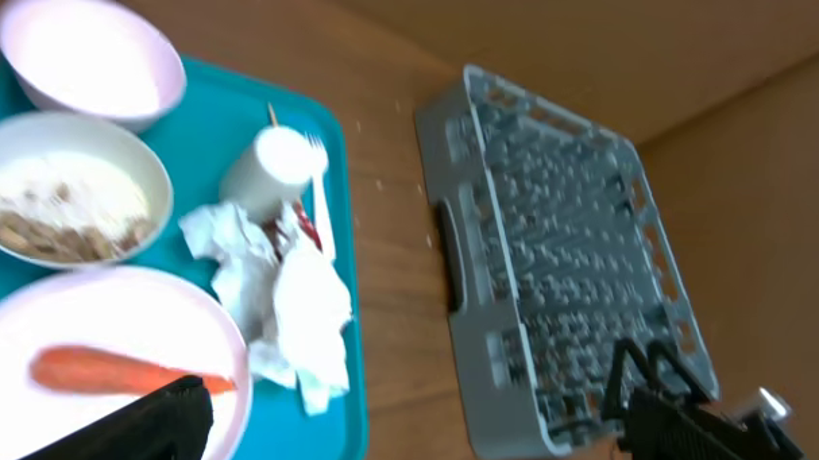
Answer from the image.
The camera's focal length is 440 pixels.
Relative to where the jaws point in the wrist view, the bowl at (92, 60) is 50 mm up.
Only counting the approach direction, the bowl at (92, 60) is forward of the fingertip plane by 341 mm.
From the end effector fingertips to the plate at (128, 310) it is 321 mm.
For alignment with the bowl at (92, 60), the direction of travel is left.
